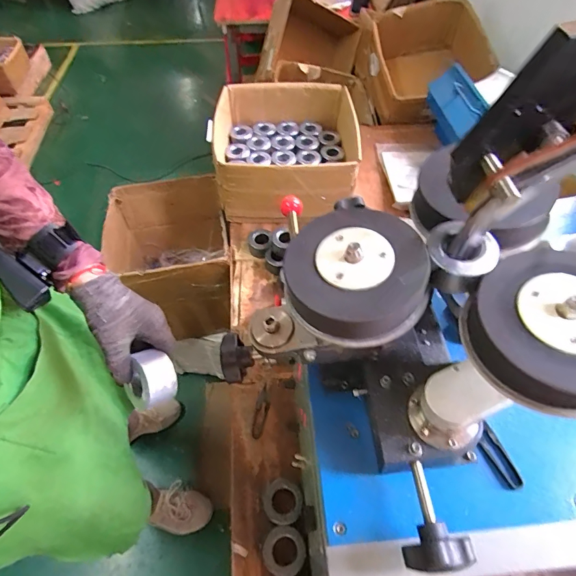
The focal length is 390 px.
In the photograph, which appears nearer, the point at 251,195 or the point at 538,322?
the point at 538,322

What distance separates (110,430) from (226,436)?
2.154 ft

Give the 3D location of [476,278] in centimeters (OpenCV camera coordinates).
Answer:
(16.5, -0.9, 33.7)

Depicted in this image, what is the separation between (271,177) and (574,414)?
0.69 meters

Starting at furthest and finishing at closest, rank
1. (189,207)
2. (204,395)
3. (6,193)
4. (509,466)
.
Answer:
(204,395) > (189,207) > (509,466) > (6,193)

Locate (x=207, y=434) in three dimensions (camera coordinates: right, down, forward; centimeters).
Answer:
(-26.8, 48.8, 128.9)

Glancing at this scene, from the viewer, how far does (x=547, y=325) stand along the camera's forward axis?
0.30m

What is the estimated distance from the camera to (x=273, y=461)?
641 millimetres

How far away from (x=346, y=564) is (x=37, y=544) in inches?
16.06

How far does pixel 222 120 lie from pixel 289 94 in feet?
0.61

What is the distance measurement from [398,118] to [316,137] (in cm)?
37.2

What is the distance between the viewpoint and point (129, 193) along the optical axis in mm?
1020

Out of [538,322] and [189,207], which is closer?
[538,322]

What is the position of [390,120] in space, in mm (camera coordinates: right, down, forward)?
(332, -540, 1246)

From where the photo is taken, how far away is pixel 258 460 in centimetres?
64.2

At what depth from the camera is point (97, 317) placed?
0.40m

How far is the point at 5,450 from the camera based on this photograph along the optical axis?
16.38 inches

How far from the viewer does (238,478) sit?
0.63 m

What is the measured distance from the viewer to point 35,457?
464 mm

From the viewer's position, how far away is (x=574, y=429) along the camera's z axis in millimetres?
458

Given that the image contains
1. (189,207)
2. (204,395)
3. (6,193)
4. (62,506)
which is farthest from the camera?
(204,395)

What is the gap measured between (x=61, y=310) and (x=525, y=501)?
636mm
